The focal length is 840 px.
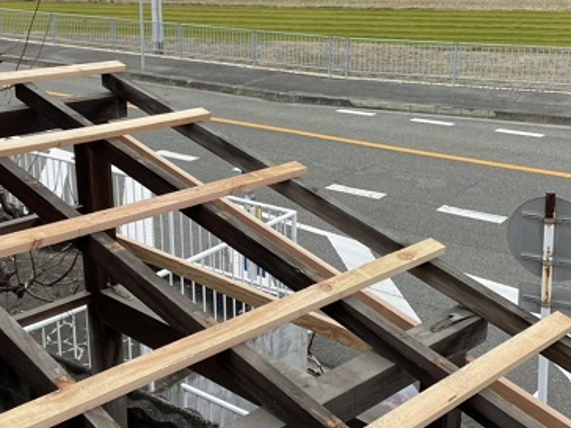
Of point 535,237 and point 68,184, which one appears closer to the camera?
point 535,237

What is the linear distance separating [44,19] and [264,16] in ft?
57.1

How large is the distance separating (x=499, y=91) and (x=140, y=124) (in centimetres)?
1858

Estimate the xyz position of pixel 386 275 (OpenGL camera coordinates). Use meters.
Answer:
(0.46, -0.28, -3.86)

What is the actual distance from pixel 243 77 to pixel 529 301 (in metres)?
19.1

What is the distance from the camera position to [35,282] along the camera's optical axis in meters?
8.19

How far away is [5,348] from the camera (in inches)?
125

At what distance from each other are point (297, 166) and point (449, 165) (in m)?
11.2

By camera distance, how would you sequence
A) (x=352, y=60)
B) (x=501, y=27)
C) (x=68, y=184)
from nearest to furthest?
(x=68, y=184) < (x=352, y=60) < (x=501, y=27)

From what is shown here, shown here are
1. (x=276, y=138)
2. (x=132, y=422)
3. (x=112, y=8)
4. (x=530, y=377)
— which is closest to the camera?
(x=132, y=422)

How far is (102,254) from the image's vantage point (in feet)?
12.8

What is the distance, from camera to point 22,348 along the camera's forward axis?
308 cm

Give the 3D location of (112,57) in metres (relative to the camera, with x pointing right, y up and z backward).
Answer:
(-5.95, 5.39, -28.54)

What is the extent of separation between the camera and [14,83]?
5497mm

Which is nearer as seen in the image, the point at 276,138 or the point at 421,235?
the point at 421,235

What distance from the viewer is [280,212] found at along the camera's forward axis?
10.3 meters

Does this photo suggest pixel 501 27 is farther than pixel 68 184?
Yes

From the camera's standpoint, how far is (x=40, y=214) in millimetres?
4489

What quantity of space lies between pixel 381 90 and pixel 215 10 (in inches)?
1306

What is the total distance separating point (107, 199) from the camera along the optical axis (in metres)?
5.87

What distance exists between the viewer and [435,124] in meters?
19.1

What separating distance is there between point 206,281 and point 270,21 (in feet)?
136

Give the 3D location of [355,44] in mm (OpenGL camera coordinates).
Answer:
(2255, 5492, -27024)
